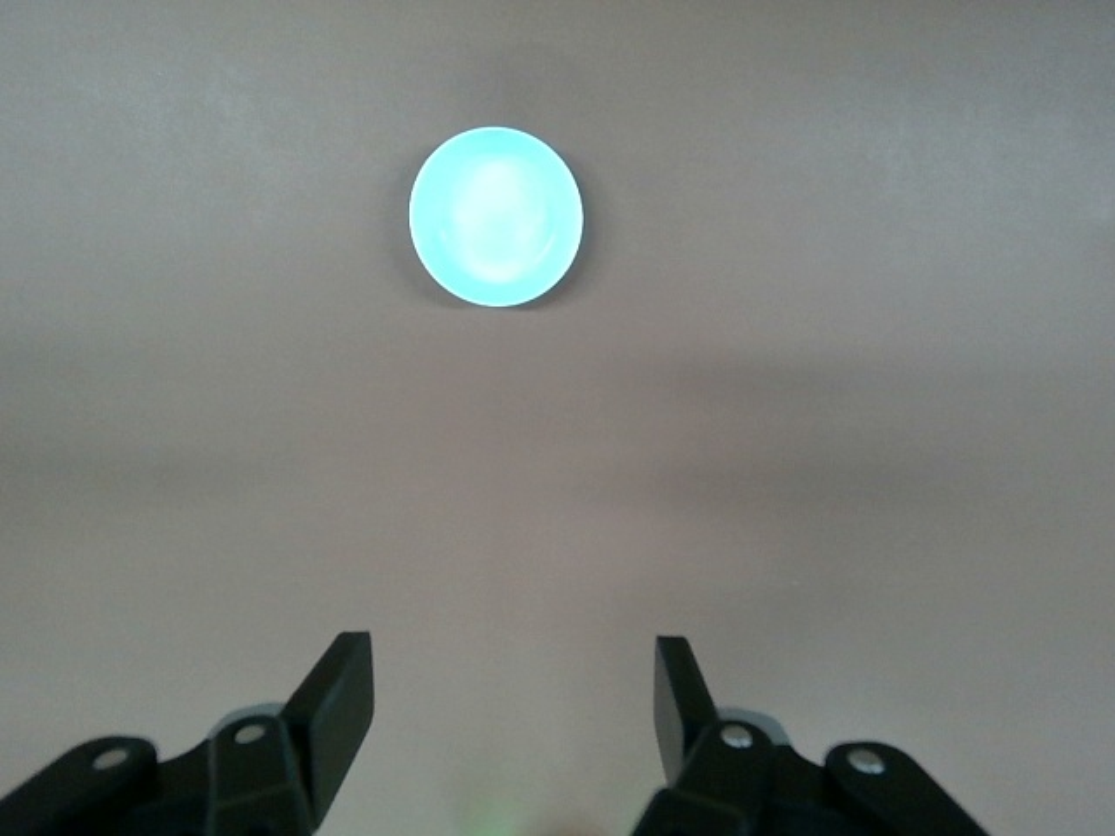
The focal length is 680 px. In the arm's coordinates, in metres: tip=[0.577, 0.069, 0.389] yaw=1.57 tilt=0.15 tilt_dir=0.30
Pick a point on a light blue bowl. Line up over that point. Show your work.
Light blue bowl: pixel (497, 216)
Spot straight below the gripper: (521, 372)
Gap right in the picture ~ -0.015 m
Gap up in the picture ~ 0.121 m
Picture right, in the arm's axes = (cos(yaw), sin(yaw)) = (cos(1.57), sin(1.57)) = (0.001, 1.000)
Picture up, in the arm's axes = (-sin(yaw), cos(yaw)) = (-1.000, 0.001)
Move = gap right * picture right + gap up * picture up = -0.015 * (0.001, 1.000) + 0.121 * (-1.000, 0.001) = (-0.121, -0.015) m
Goal = tip + move = (0.577, 0.069) + (-0.121, -0.015) = (0.456, 0.054) m
Distance to move = sqrt((-0.121)**2 + (-0.015)**2) = 0.122 m
Lined up to begin with (within 0.02 m)? 0.122 >= 0.02, so no
